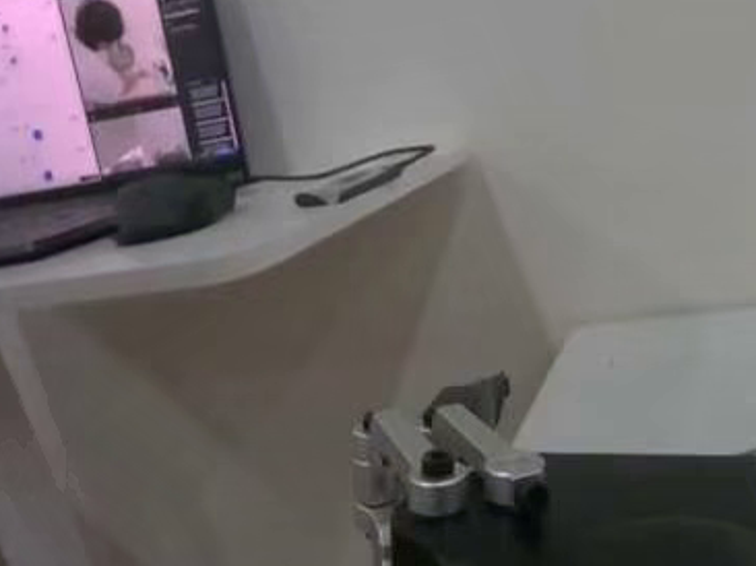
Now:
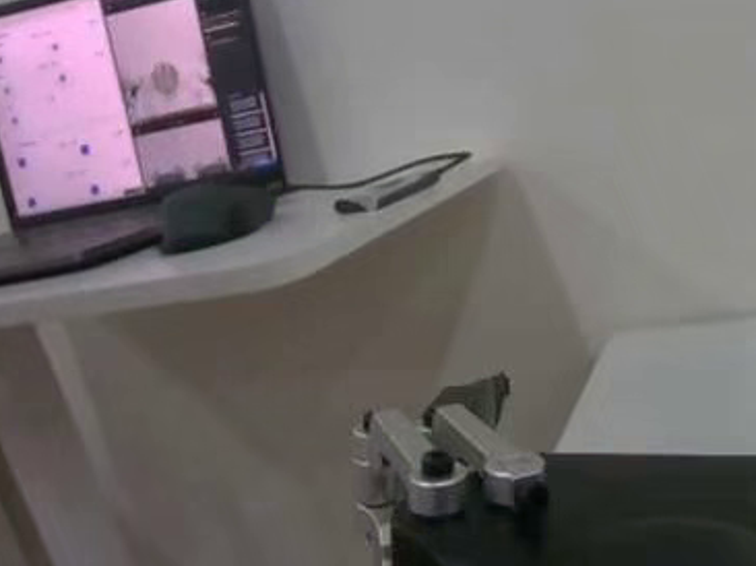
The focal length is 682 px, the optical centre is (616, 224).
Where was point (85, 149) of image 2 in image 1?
[38, 135]
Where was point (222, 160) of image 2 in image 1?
[181, 148]
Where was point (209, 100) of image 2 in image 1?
[168, 87]
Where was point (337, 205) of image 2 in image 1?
[297, 198]
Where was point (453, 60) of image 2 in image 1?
[418, 53]
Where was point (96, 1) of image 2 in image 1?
out of view
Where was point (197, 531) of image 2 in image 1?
[154, 521]
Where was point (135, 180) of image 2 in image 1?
[90, 167]
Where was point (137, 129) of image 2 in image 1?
[92, 115]
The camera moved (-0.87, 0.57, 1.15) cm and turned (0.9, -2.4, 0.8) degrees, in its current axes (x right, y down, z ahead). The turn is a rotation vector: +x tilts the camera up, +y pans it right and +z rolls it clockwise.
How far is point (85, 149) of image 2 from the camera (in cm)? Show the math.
In image 1: (38, 135)
Lens distortion: too large to triangulate
Depth by eye: about 72.4 cm
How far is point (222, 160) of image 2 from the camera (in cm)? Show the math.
In image 1: (181, 148)
Lens distortion: small
Without the rotation = (181, 148) rotated by (-0.9, 2.4, -0.8) degrees = (220, 166)
Shift in y = 166 - 160 = 6 px, too small to triangulate
Depth by eye: about 69.7 cm
